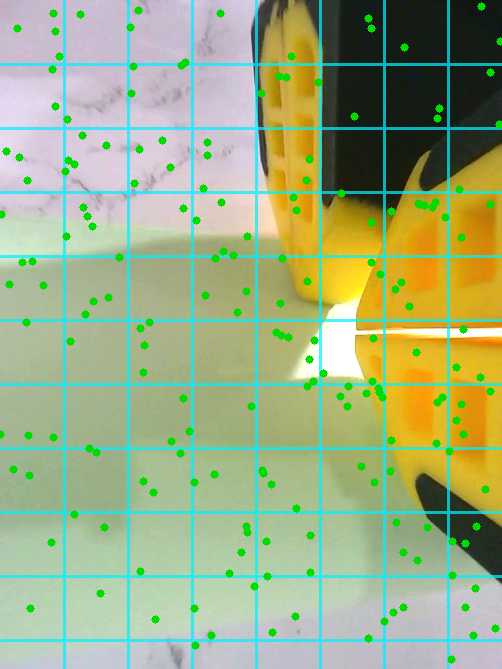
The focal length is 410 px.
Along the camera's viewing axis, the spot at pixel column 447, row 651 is 84 mm out.
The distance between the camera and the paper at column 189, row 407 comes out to 91 mm.
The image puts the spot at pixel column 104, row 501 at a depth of 79 mm.
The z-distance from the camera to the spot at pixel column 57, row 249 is 99 mm.
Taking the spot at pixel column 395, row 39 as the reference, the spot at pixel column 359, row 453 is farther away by 34 mm.
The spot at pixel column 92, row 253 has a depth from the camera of 101 mm.
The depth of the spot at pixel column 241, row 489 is 87 mm.
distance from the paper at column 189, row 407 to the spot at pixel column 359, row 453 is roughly 42 mm
